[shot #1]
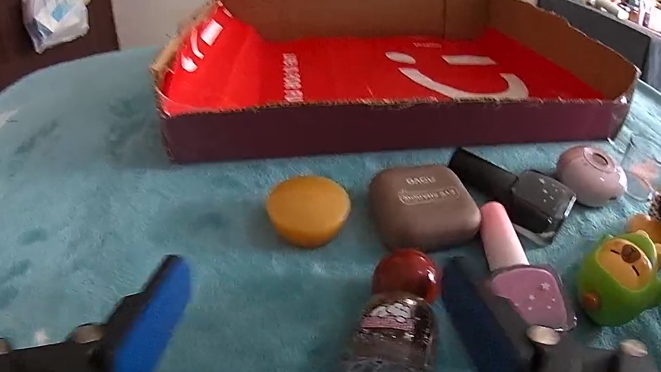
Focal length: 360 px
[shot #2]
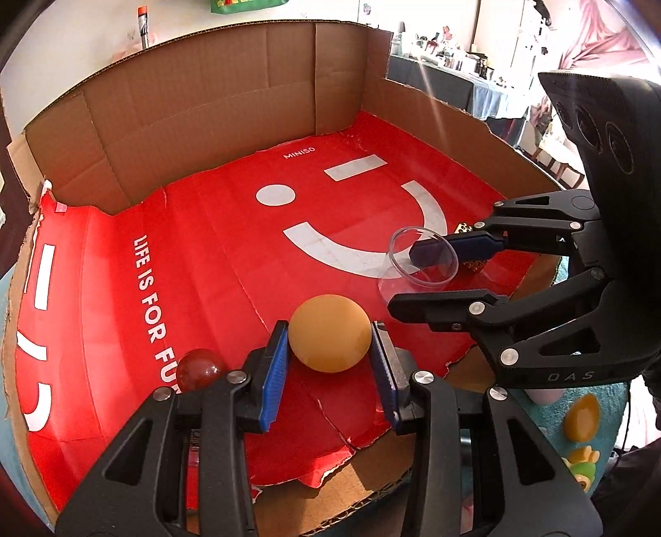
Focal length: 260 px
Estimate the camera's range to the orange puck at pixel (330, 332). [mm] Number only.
109

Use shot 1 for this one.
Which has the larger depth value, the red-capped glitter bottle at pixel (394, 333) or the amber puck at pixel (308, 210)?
amber puck

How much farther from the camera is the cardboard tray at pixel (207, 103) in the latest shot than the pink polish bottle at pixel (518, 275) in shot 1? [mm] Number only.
57

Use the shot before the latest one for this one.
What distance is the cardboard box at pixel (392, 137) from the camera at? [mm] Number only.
207

